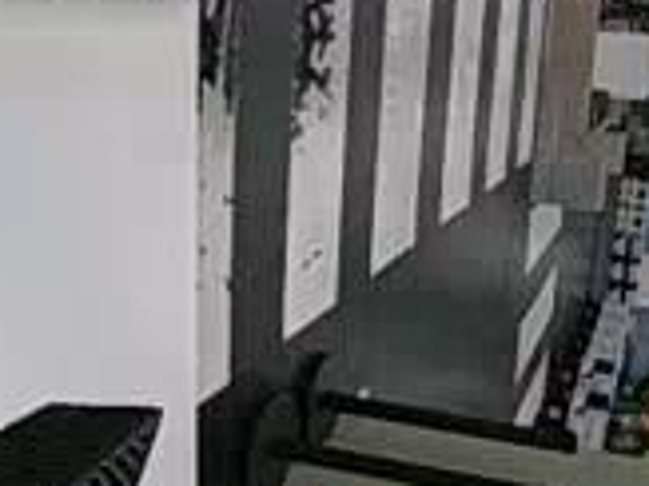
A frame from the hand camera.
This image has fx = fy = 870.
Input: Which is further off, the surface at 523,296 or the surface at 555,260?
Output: The surface at 555,260.
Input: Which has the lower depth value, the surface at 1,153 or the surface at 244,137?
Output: The surface at 1,153.
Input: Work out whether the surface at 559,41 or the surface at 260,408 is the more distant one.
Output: The surface at 559,41.
